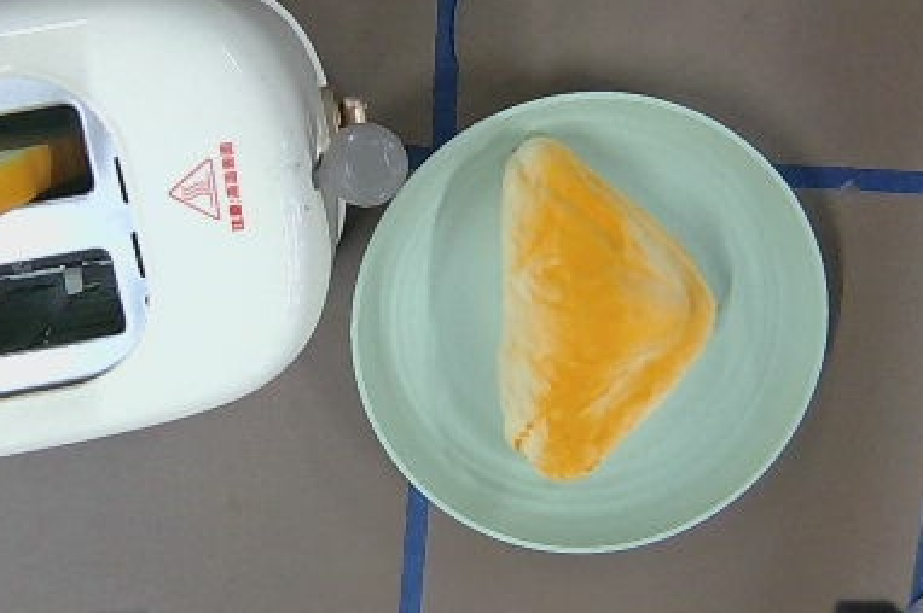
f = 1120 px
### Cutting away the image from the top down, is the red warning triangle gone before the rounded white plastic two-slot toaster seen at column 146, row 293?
yes

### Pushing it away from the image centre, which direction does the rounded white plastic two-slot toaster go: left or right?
left

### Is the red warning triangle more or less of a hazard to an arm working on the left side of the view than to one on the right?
more

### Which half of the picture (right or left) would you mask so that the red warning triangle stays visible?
right

